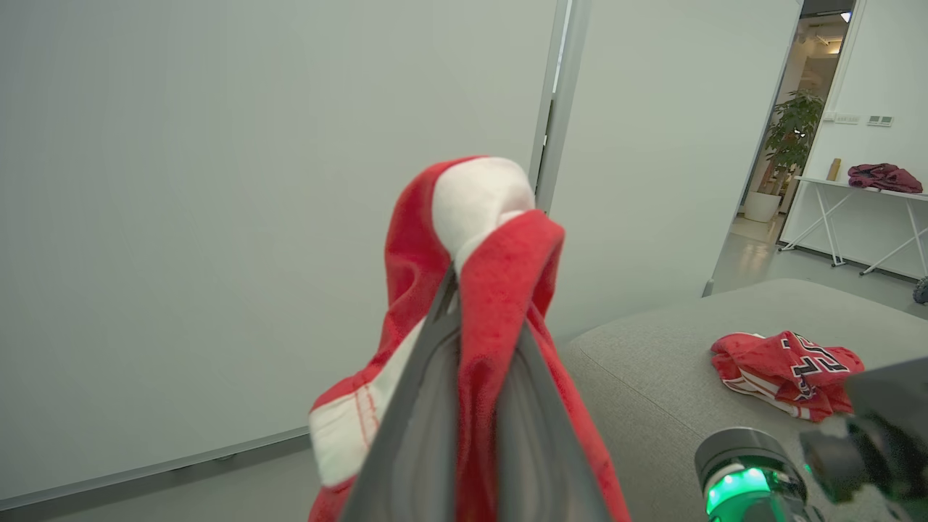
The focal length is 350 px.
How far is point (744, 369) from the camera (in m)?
0.45
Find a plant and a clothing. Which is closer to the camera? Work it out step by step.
Plant: pixel (797, 113), depth: about 357.0 cm
Clothing: pixel (778, 368), depth: about 40.8 cm
Compare the depths: 40.8 < 357.0
Closer: clothing
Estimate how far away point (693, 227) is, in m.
1.17
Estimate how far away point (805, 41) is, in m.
3.57
